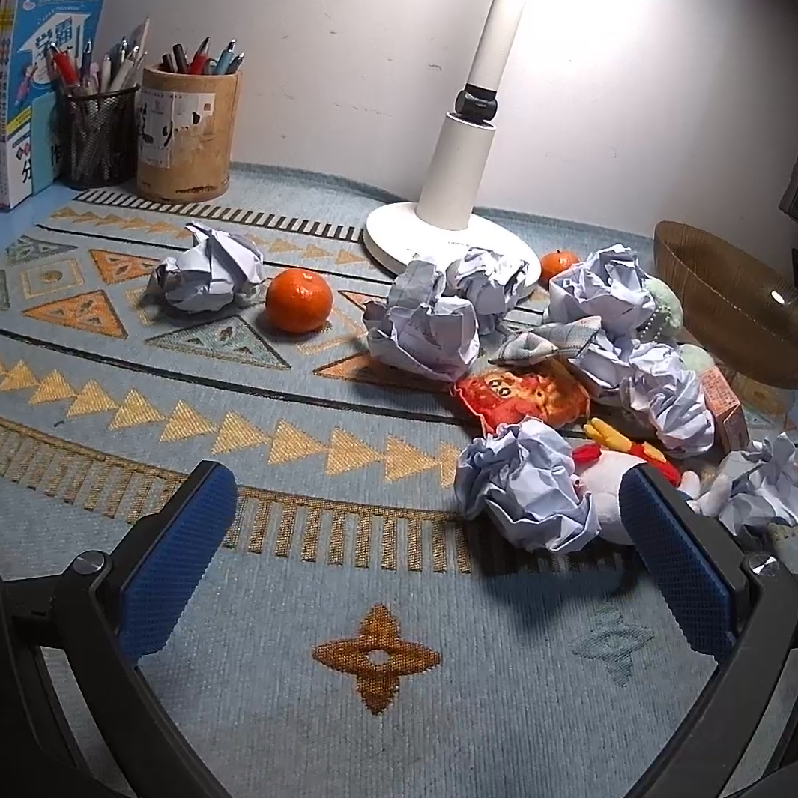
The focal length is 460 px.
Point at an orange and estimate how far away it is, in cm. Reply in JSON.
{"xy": [298, 300], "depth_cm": 25.1}
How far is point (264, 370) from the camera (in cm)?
23.6
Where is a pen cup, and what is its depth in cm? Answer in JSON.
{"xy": [187, 136], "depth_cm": 33.1}
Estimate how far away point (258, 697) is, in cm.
10.9
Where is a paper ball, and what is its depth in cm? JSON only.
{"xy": [528, 493], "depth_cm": 16.2}
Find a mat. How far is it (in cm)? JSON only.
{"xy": [55, 432], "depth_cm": 16.1}
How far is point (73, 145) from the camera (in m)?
0.334
